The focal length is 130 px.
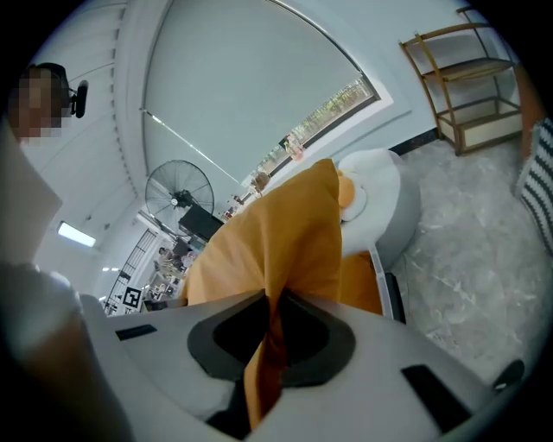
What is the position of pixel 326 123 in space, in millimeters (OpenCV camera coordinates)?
(450, -899, 946)

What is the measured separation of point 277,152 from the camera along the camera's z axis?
1.287m

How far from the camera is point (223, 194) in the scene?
198.8cm

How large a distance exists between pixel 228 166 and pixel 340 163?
1308 millimetres

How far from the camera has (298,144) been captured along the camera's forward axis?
3.493 ft

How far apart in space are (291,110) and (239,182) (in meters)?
1.088

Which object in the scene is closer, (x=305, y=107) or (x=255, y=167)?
(x=305, y=107)

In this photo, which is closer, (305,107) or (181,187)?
(305,107)

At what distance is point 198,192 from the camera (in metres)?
1.133

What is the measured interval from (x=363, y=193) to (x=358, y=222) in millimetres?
106

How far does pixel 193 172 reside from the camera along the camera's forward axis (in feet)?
3.428

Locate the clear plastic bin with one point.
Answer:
(379, 281)

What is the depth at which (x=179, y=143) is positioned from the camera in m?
1.410

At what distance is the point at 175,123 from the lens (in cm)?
116.0

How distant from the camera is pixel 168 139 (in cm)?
138.0

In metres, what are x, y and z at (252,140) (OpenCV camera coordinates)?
(-0.230, -0.849, 1.179)

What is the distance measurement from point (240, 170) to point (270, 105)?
0.831 meters

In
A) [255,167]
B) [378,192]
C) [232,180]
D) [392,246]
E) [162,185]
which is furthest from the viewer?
[232,180]
